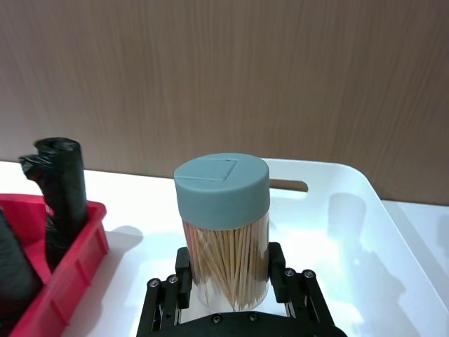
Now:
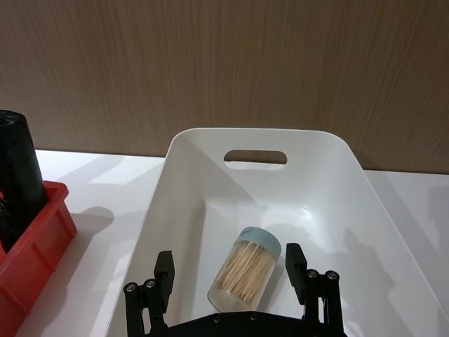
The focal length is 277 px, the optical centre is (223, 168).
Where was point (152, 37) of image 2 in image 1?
[187, 73]
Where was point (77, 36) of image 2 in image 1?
[119, 69]
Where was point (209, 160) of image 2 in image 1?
hidden
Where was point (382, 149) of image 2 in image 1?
[397, 181]
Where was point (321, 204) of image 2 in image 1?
[339, 232]
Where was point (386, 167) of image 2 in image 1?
[400, 198]
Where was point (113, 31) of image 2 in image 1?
[152, 67]
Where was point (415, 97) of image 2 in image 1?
[428, 134]
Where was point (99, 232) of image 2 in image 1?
[129, 250]
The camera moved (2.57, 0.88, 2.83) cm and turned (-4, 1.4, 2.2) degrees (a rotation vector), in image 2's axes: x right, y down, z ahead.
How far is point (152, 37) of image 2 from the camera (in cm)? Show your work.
In image 1: (187, 73)
Lens distortion: small
Without the rotation = (187, 73) rotated by (4, -1.4, -2.2) degrees = (175, 52)
Parallax in x = 175 - 152 = 23 px
Pixels from centre = 175 - 223 = -48 px
Depth = (focal length * move right - pixels from centre * move ahead) / parallax = (277 * 2.57 - (-48) * 2.83) / 23 = (711.89 - (-135.84)) / 23 = 847.73 / 23 = 36.9 cm
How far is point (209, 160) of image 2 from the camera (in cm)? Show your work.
In image 1: hidden, so can't triangulate
Depth: about 34.8 cm
